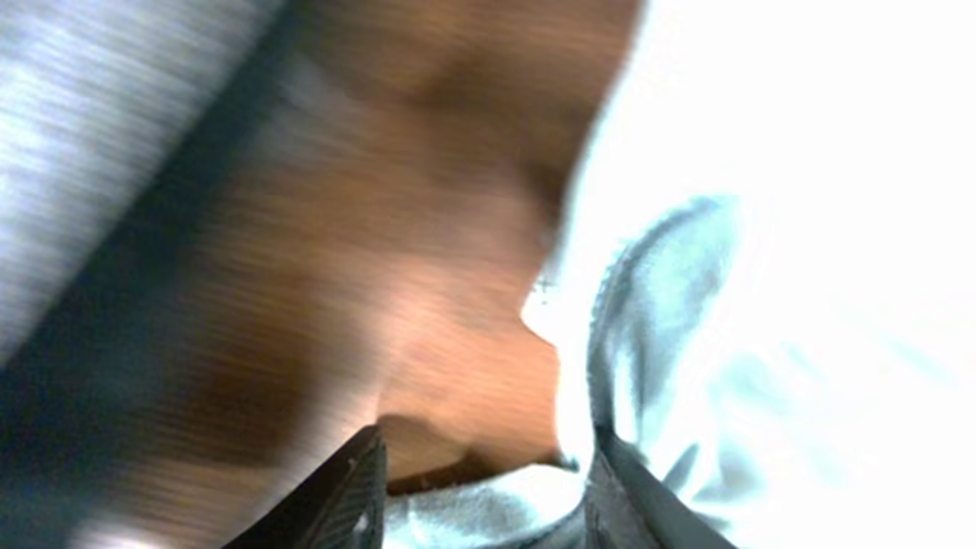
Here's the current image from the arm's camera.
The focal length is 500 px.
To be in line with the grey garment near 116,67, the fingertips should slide 64 mm to the left.
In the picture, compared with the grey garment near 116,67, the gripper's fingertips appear lower.
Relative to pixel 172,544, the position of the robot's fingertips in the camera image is higher.
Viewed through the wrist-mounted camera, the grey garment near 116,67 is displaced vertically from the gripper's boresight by 67 mm up.
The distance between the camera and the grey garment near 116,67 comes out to 85 mm.
